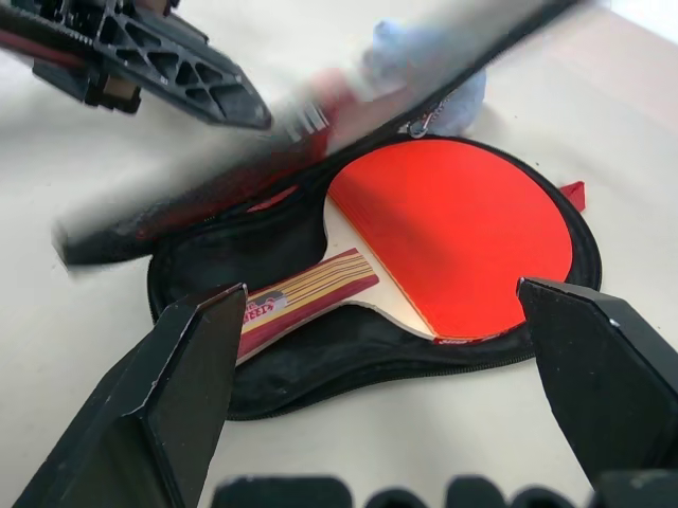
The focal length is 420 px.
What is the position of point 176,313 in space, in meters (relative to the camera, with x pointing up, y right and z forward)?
(-0.011, -0.028, 0.075)

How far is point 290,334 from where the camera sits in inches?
7.59

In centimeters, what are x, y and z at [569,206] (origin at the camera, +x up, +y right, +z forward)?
(2.9, 14.8, 26.1)

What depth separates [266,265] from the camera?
213 millimetres

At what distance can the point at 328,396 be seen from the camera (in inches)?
7.20

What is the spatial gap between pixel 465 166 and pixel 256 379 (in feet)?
0.602

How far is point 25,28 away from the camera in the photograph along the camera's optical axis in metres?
0.143

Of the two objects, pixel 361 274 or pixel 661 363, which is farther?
pixel 361 274

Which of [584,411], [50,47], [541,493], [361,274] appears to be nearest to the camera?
[541,493]

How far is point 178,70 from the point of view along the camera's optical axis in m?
0.153

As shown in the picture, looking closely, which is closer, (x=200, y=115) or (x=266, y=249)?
(x=200, y=115)

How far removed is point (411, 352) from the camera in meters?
0.192

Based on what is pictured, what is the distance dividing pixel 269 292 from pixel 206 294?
0.342 feet

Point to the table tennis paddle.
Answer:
[456, 228]

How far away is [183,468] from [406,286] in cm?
15.9

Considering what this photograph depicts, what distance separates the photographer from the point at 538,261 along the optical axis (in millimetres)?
229

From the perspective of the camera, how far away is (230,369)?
0.290ft

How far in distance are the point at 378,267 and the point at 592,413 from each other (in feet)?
0.486
